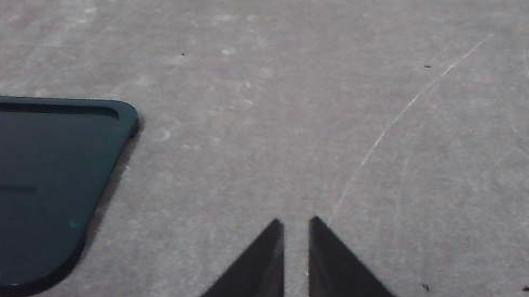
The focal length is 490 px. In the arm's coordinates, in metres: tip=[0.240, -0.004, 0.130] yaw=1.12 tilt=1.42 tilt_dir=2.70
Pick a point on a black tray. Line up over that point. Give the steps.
Black tray: pixel (25, 164)
Going straight down, the gripper lands: below the picture
Gap right in the picture: about -0.166 m
Gap up in the picture: about 0.157 m
Picture right, in the arm's axes = (cos(yaw), sin(yaw)) = (cos(1.12), sin(1.12)) = (0.436, 0.900)
Picture up, in the arm's axes = (-sin(yaw), cos(yaw)) = (-0.900, 0.436)
Move = gap right * picture right + gap up * picture up = -0.166 * (0.436, 0.900) + 0.157 * (-0.900, 0.436) = (-0.214, -0.081) m
New position = tip + move = (0.240, -0.004) + (-0.214, -0.081) = (0.026, -0.085) m
Distance to move = sqrt((-0.214)^2 + (-0.081)^2) = 0.229 m
Lined up before the move (within 0.02 m)? 0.229 >= 0.02, so no
